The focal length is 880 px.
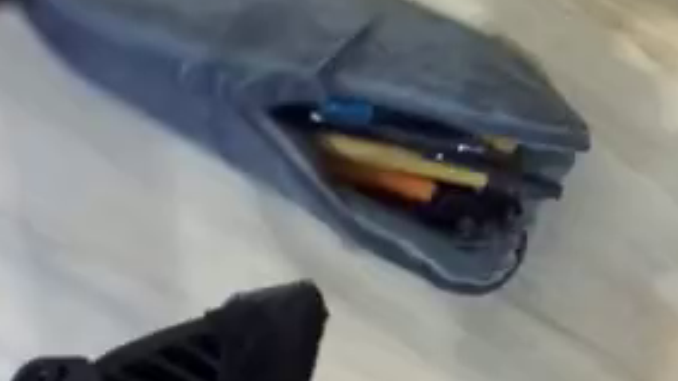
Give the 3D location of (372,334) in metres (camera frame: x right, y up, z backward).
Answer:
(0.017, -0.072, -0.441)

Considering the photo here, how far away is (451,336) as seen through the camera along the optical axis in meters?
0.437

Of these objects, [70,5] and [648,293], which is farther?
[648,293]

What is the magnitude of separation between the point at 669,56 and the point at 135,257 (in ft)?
0.886

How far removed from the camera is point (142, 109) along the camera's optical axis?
0.402 m

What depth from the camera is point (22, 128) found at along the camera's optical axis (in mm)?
432

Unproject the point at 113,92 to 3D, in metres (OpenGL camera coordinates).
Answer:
(-0.093, 0.041, -0.402)

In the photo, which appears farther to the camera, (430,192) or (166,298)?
(166,298)

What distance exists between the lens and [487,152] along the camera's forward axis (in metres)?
0.374

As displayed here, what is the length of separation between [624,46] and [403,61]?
134mm

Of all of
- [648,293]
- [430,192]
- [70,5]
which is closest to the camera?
[70,5]

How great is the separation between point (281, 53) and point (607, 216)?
0.621ft

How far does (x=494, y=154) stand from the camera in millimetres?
373

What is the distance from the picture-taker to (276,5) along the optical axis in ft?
1.074

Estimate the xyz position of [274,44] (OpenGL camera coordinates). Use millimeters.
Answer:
(-21, 50, -318)

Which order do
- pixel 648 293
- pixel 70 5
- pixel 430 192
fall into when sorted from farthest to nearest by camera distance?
pixel 648 293
pixel 430 192
pixel 70 5

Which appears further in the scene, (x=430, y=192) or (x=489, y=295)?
(x=489, y=295)

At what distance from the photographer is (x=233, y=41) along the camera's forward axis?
1.049 feet

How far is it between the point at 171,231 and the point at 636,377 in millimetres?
243

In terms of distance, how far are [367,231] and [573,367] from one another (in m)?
0.156

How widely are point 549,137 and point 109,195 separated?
0.212m

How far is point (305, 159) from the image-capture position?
34.5 centimetres

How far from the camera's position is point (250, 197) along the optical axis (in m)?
0.430
